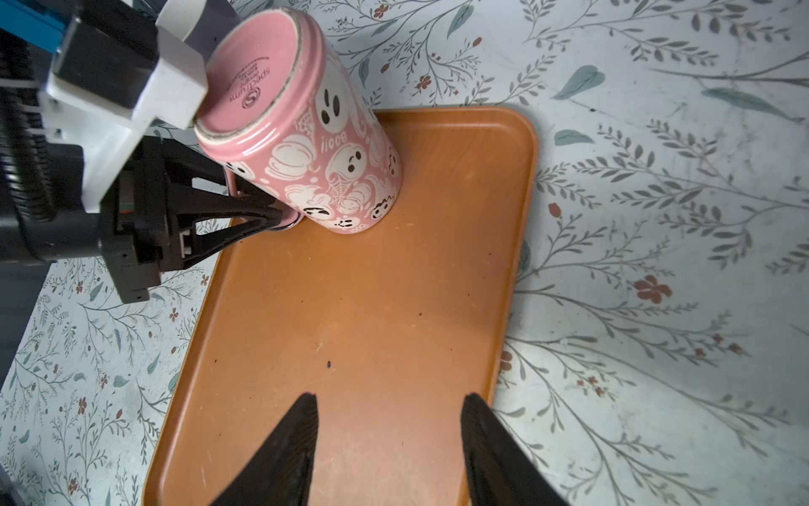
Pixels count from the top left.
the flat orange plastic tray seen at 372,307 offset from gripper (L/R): left 1.2 cm
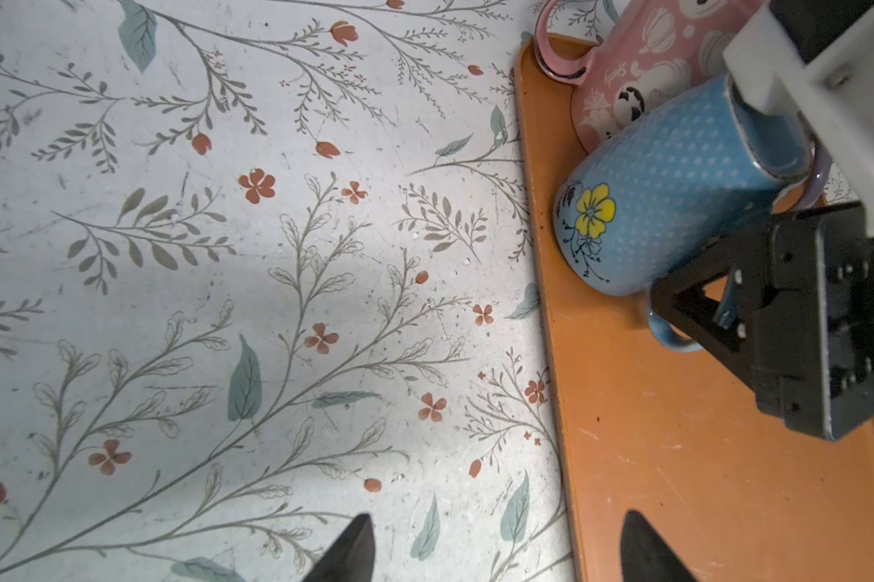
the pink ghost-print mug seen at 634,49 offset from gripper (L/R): right 7.6 cm
